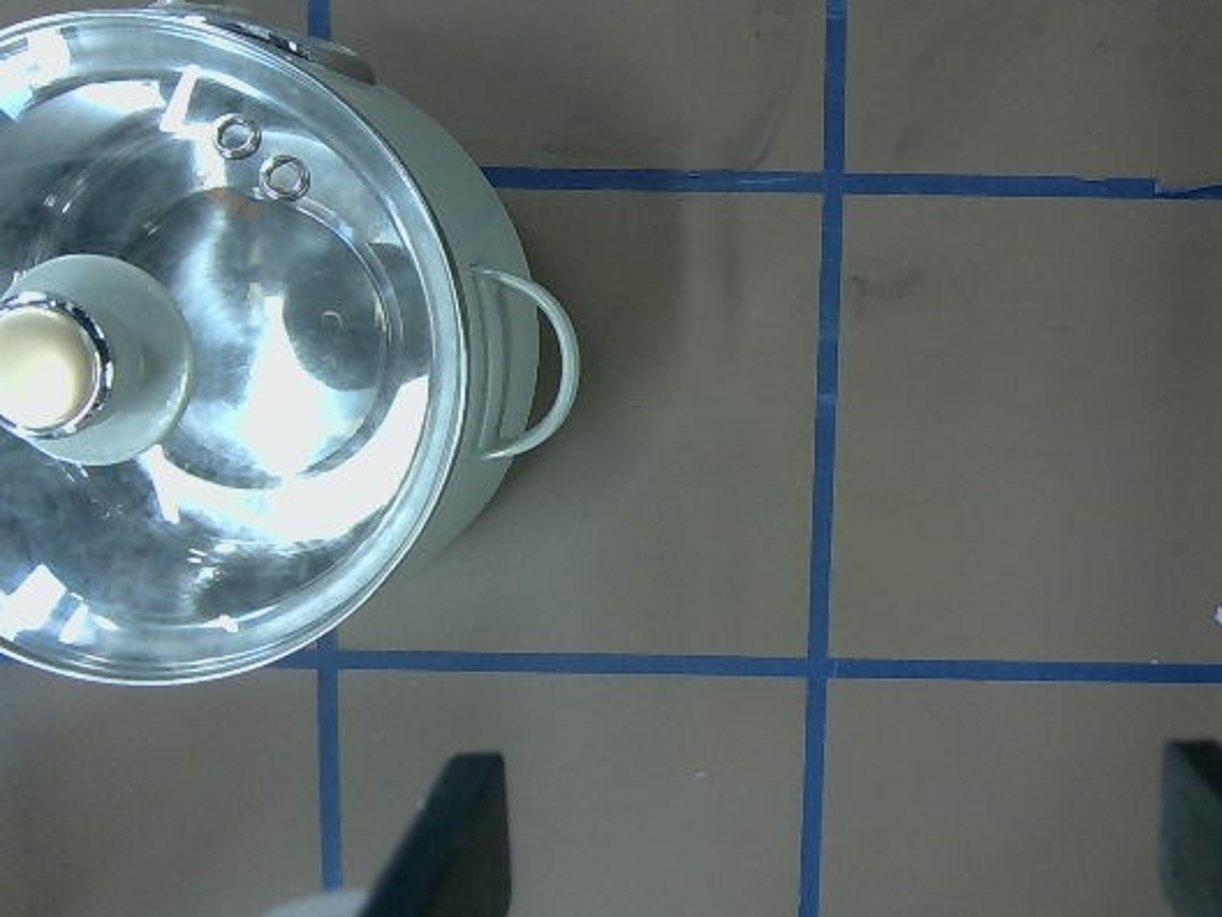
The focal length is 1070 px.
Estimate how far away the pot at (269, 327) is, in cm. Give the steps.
Real size: about 22.4 cm
Edges: (289, 33), (289, 651)
Size in pixels = 651 - 33 = 618 px
Depth = focal length * real size / size in pixels = 1070 * 22.4 / 618 = 38.8 cm
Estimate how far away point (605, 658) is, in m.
0.534
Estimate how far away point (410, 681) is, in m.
0.535
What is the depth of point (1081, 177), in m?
0.508
